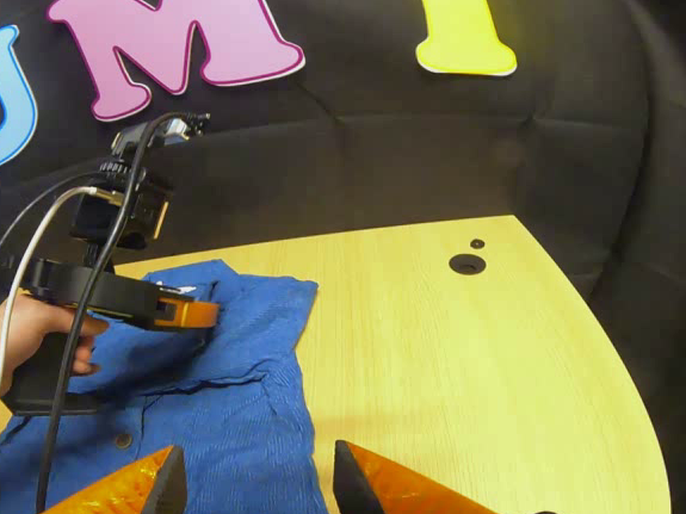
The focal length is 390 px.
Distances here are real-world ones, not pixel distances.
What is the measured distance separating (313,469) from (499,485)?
0.572 ft

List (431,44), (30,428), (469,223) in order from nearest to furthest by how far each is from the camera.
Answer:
(30,428) → (431,44) → (469,223)

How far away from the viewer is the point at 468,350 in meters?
0.425

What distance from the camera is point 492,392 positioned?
363mm

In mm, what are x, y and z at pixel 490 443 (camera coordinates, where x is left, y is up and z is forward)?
(-153, -190, 308)

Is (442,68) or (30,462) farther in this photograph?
(442,68)

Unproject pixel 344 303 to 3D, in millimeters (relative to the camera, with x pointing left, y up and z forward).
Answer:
(-3, -73, 533)

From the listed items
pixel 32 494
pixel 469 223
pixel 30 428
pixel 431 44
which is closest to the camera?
pixel 32 494

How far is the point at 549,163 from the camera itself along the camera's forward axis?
1.968 feet

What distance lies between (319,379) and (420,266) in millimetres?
271

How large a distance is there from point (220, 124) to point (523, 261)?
52.5 centimetres

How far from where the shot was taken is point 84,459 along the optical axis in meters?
0.301

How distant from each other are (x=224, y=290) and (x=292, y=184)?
23.0 centimetres

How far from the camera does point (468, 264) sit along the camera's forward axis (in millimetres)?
580

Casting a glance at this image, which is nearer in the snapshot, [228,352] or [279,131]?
[228,352]

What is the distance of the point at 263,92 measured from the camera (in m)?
0.514

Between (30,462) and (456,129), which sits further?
(456,129)

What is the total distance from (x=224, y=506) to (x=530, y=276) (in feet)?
1.701

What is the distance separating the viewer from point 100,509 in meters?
0.071

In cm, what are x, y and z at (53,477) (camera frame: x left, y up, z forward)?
(31.4, -28.2, 26.9)

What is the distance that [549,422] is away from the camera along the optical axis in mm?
315

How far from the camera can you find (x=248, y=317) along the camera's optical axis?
1.624 ft

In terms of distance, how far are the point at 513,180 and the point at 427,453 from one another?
1.740 ft
